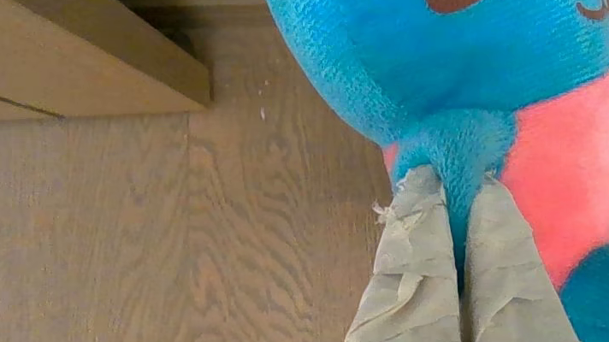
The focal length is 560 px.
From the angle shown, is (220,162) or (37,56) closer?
(37,56)

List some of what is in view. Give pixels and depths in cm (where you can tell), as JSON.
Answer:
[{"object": "pink belly", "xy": [571, 168]}, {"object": "wooden floor", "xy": [104, 280], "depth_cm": 60.4}]

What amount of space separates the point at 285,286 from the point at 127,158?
21.1cm

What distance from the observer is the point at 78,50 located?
398mm

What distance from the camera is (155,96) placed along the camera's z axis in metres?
0.53

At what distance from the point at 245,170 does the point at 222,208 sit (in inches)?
1.76

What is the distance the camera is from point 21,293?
620 mm

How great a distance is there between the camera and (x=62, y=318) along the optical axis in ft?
2.00

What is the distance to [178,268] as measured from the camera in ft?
1.94

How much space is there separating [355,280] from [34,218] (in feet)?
1.11

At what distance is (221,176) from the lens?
1.946ft

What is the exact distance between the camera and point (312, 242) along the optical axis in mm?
570

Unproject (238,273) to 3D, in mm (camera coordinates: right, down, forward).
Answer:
(-65, 105, 579)

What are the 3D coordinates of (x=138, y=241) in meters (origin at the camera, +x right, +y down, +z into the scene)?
(-0.167, 0.074, 0.601)

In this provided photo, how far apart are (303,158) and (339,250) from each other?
0.10 metres

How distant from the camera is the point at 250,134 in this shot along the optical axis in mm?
594

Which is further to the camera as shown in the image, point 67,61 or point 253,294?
point 253,294
